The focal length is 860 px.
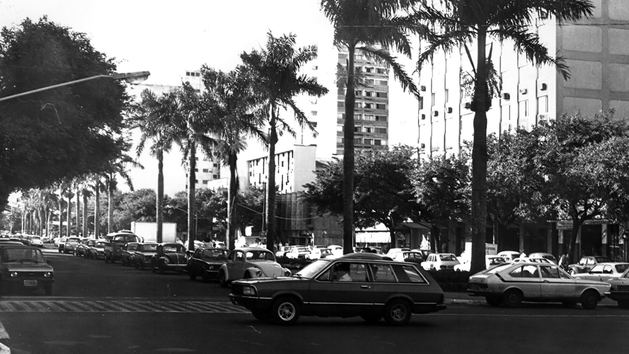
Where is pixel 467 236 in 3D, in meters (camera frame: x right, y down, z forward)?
(12.65, 4.94, 70.82)

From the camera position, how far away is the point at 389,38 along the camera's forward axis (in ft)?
105

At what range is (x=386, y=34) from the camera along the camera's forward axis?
105 ft

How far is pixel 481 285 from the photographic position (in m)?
27.1

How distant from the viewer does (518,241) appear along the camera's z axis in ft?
212

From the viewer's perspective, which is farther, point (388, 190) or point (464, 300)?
point (388, 190)

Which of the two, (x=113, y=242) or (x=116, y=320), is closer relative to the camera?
(x=116, y=320)

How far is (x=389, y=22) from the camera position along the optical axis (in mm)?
31937

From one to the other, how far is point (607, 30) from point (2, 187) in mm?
42261

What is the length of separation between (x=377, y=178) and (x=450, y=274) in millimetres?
30079

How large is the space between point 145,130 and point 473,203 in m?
35.1

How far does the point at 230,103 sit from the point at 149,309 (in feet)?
96.8

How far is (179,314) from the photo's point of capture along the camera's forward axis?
66.0 ft

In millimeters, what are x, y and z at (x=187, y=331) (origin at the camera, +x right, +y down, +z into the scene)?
(-2396, 2910, 16182)

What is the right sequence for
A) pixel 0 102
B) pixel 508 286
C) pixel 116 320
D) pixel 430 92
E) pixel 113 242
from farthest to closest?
pixel 430 92 > pixel 113 242 > pixel 0 102 > pixel 508 286 > pixel 116 320

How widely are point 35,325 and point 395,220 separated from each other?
52.0m

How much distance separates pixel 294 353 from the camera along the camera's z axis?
43.7 ft

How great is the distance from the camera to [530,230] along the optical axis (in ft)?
203

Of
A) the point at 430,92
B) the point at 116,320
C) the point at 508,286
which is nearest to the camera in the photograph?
the point at 116,320

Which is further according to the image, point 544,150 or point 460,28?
point 544,150

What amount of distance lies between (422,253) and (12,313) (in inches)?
1409

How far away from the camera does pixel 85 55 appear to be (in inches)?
1563

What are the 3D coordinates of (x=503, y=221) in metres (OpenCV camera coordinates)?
(11.69, 2.75, 52.90)
